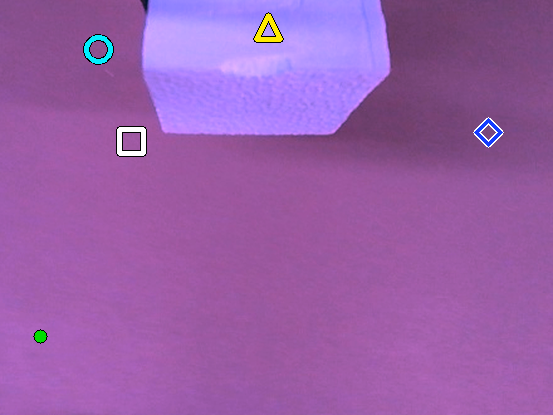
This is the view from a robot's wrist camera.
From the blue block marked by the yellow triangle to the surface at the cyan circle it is 19.8 centimetres.
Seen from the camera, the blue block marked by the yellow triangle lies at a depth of 11.7 centimetres.
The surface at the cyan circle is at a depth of 27.8 centimetres.
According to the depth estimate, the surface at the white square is 27.6 centimetres from the camera.
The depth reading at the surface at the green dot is 26.2 centimetres.
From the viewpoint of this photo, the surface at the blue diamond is 30.1 centimetres away.
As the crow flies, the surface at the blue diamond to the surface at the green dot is 28.5 centimetres.
